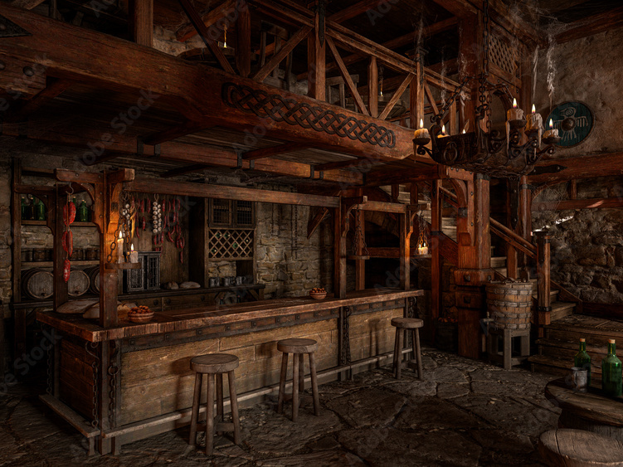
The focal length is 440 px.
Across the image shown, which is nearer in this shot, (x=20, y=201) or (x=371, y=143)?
(x=371, y=143)

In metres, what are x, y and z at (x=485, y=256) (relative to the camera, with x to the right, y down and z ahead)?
(2.87, 0.38, 7.06)

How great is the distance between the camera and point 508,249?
755cm

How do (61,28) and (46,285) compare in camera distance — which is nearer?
(61,28)

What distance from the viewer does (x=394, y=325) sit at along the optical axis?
6.02m

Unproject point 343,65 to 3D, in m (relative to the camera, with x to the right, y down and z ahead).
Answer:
(0.34, -1.77, 4.58)

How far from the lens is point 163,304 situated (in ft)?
24.6

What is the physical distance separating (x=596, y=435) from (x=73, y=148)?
553 centimetres

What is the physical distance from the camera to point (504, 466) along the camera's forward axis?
355 centimetres

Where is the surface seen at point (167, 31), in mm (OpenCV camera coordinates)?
(-1992, -2820, 6151)

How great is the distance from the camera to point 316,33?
4353mm

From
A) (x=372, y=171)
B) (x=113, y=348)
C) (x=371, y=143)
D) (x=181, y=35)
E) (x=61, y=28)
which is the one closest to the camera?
(x=61, y=28)

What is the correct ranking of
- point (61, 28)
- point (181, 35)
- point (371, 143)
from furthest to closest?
point (181, 35) > point (371, 143) > point (61, 28)

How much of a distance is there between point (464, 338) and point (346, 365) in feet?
7.50

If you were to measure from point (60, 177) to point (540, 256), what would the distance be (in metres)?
6.52

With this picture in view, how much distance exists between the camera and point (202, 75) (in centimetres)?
348

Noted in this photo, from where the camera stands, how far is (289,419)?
4.63 metres

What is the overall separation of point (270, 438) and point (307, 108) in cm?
318

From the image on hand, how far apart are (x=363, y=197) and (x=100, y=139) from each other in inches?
125

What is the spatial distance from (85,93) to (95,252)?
398cm

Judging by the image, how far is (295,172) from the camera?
20.2ft

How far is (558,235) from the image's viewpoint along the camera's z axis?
815 centimetres

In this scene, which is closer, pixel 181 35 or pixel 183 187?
pixel 183 187
